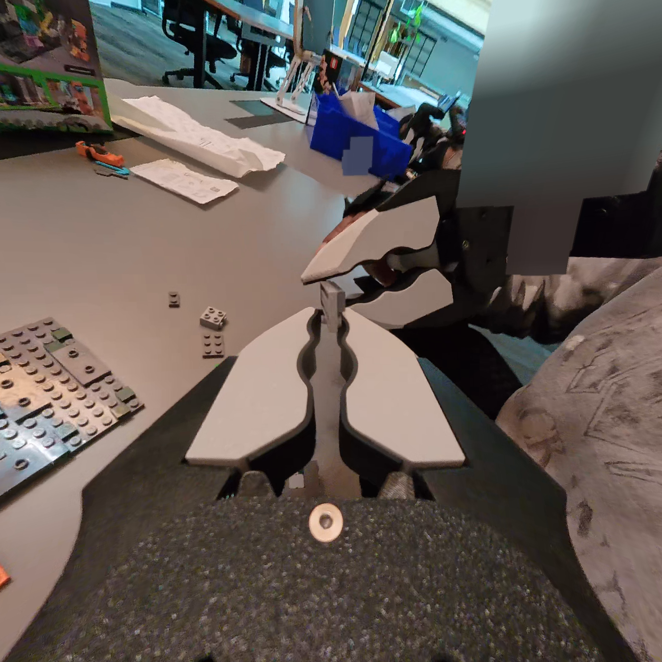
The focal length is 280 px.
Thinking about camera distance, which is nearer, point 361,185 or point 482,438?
point 482,438

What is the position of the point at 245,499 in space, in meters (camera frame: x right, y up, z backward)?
(-0.016, -0.032, -0.052)

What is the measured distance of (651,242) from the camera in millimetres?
116

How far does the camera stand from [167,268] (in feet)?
0.884

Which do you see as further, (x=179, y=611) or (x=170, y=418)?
(x=170, y=418)

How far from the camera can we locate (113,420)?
17.0cm

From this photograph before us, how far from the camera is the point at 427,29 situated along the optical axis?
4784 millimetres

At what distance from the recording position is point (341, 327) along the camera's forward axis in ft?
0.404

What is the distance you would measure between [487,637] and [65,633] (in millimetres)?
57

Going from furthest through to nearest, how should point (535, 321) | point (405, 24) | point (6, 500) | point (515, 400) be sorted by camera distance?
point (405, 24) > point (535, 321) > point (515, 400) > point (6, 500)

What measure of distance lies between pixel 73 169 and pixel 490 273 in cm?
44.1

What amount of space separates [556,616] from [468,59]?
7040mm

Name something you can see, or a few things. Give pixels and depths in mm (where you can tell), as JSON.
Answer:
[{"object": "blue bin", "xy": [358, 139]}, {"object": "set box", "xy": [46, 71], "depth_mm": 314}, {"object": "small dark grey lego plate", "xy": [331, 304], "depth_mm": 129}, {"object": "studded grey baseplate assembly", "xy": [53, 394], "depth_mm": 166}, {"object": "leaflet", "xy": [182, 181], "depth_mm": 374}]

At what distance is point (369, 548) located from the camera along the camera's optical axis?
4.6cm

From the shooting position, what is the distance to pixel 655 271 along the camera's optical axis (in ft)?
0.734

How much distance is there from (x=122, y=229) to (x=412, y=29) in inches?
279.04

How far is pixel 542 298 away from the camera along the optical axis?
336 millimetres

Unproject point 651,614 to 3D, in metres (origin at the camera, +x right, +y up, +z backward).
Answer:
(0.145, -0.128, -0.125)
